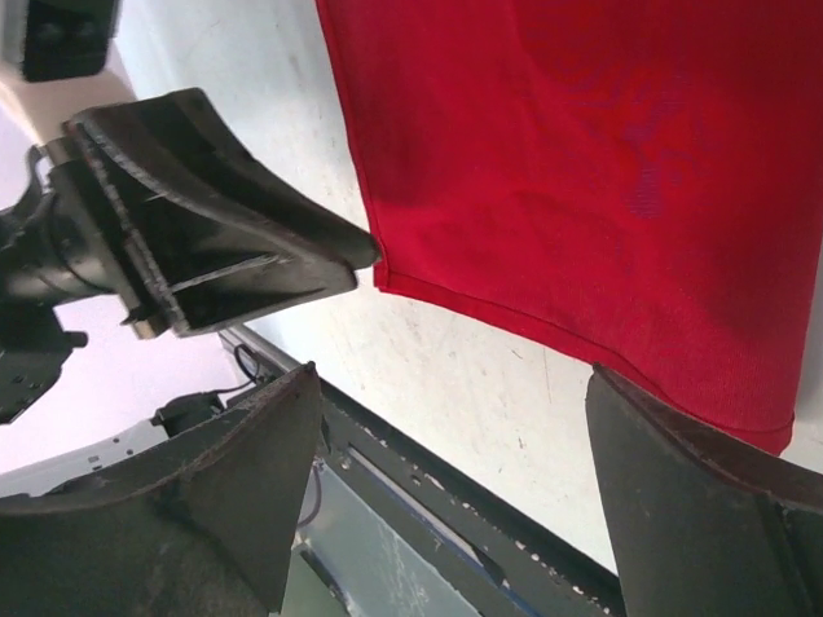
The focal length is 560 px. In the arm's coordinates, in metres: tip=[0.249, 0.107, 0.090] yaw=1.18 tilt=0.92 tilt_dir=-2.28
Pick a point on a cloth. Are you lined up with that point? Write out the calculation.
Cloth: pixel (593, 135)
Where the gripper would land, going straight down: (631, 271)
Error right in the picture ≈ -0.023 m
Error up in the picture ≈ 0.041 m
Picture right, in the arm's axes = (cos(yaw), sin(yaw)) = (cos(1.18), sin(1.18)) = (0.381, 0.925)
Picture up, in the arm's axes = (-sin(yaw), cos(yaw)) = (-0.925, 0.381)
Move = error right × picture right + error up × picture up = -0.023 × (0.381, 0.925) + 0.041 × (-0.925, 0.381) = (-0.047, -0.006) m
Goal = tip + move = (0.249, 0.107) + (-0.047, -0.006) = (0.202, 0.101) m
Length of the move = √((-0.047)² + (-0.006)²) = 0.047 m
Lined up (within 0.02 m)? 0.047 ≥ 0.02, so no
